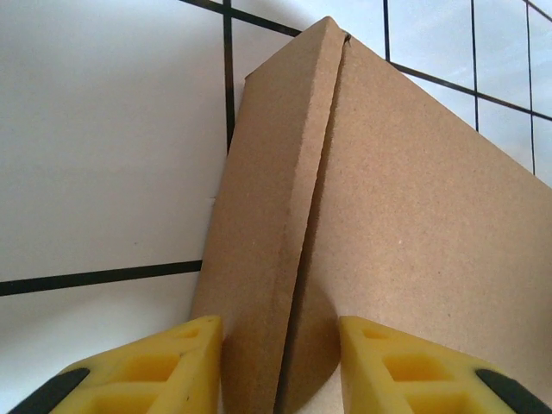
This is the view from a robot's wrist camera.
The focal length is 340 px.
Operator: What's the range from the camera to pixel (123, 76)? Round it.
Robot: 4 inches
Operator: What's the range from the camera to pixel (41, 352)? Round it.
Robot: 4 inches
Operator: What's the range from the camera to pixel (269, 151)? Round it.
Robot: 4 inches
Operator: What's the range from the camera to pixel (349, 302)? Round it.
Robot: 4 inches
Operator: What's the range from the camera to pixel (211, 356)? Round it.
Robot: 3 inches
